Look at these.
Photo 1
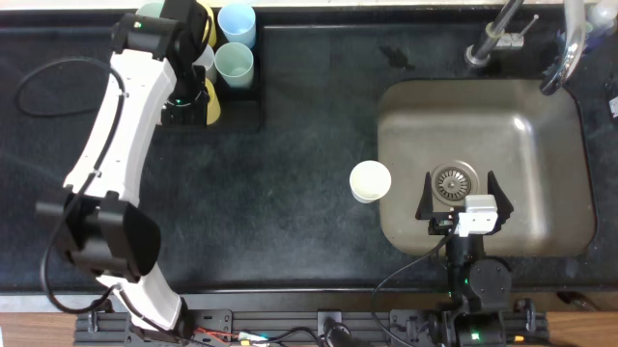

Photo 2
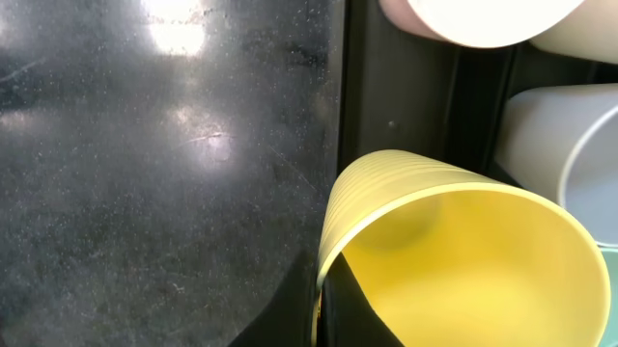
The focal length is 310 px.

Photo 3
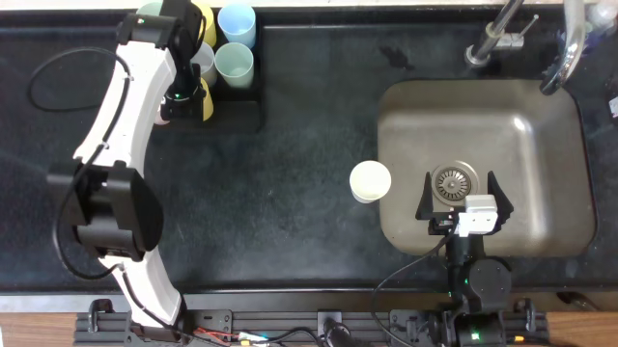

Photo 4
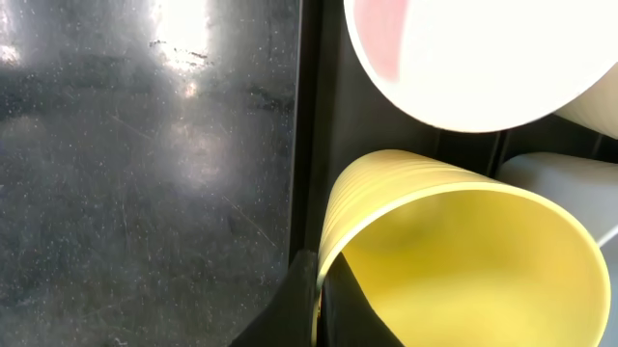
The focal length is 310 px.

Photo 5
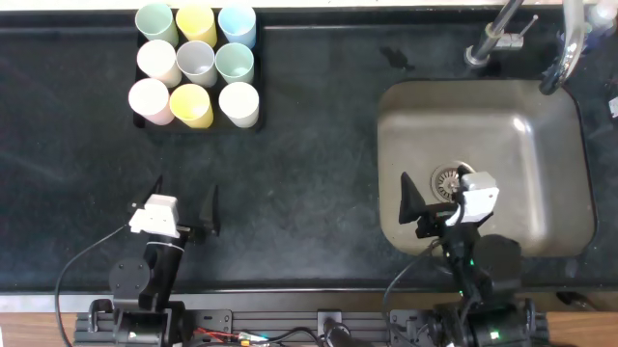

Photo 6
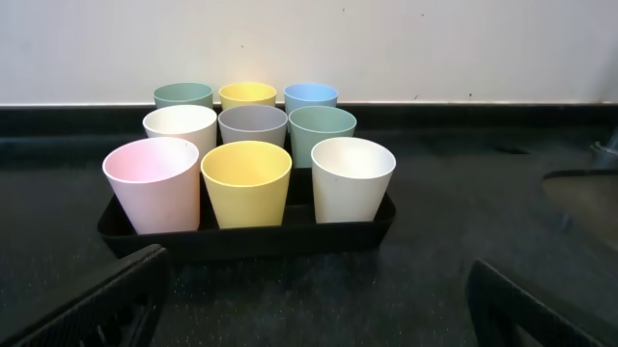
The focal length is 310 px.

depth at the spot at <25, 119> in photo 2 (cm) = 20.6
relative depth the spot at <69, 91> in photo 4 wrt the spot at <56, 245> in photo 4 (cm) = -2.9
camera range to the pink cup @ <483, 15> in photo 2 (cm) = 10.4
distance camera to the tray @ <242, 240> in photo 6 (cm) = 26.8
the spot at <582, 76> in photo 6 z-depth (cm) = 54.4
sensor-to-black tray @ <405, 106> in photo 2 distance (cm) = 20.4
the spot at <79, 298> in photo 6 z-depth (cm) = 6.6
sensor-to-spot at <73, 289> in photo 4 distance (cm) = 20.6
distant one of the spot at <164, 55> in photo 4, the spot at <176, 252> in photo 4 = spot at <176, 252> in photo 4
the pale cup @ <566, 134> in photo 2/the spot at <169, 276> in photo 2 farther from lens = spot at <169, 276> in photo 2
